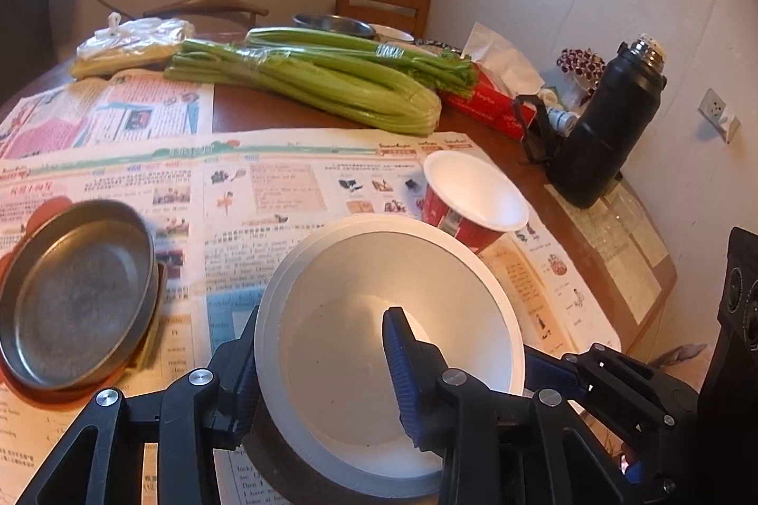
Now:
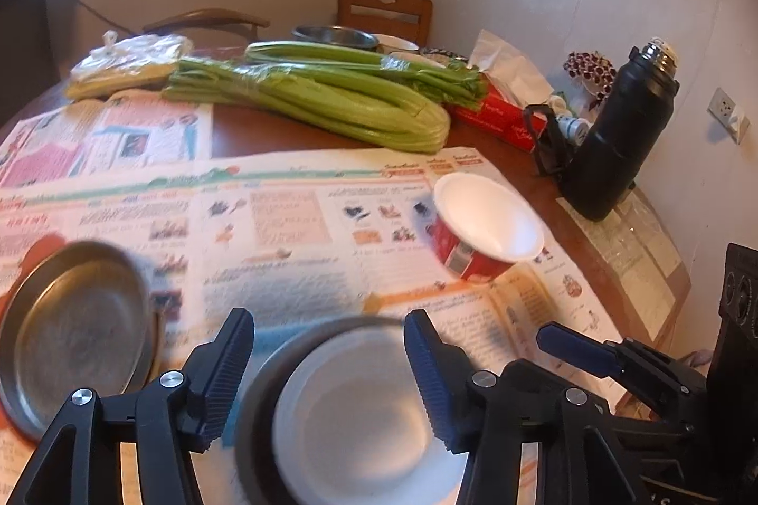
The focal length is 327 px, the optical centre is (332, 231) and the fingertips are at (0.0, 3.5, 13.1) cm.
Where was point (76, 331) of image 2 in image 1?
[79, 285]
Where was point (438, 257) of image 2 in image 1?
[427, 227]
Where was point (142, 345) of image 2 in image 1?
[144, 296]
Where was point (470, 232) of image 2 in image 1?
[458, 203]
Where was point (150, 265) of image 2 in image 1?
[153, 227]
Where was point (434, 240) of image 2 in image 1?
[424, 212]
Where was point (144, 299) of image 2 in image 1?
[150, 253]
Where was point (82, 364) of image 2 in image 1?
[84, 315]
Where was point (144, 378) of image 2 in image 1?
[144, 328]
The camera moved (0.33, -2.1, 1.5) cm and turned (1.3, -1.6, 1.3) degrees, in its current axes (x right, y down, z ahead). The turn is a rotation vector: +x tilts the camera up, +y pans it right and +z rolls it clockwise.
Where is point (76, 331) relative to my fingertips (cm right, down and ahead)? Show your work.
In image 1: (79, 285)
Lens distortion: too large to triangulate
Estimated depth ≈ 15.8 cm
Right of the camera ≈ -16.8 cm
Down from the camera ≈ 6.6 cm
Offset = (right, down, depth) − fingertips = (-16.8, 6.6, 15.8) − (0.0, 3.5, 13.1) = (-16.8, 3.1, 2.7) cm
Between the fingers? no
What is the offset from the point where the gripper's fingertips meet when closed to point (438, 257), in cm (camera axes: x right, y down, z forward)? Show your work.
In image 1: (427, 227)
Lens distortion: small
Without the rotation = (427, 227) rotated by (-1.3, 1.6, -1.3) degrees = (437, 232)
Disparity in y = 232 − 257 = -25 px
Pixels from centre = 232 − 231 = 1 px
Depth = (focal length × move down − pixels from centre × move ahead) / disparity = (327 × (-2.1) − 1 × 1.5) / (-25) = (-686.7 − 1.5) / (-25) = -688.2 / (-25) = 27.5 cm
Right of the camera ≈ 9.3 cm
Down from the camera ≈ 2.3 cm
Offset = (right, down, depth) − fingertips = (9.3, 2.3, 27.5) − (0.0, 3.5, 13.1) = (9.3, -1.2, 14.4) cm
Between the fingers? no
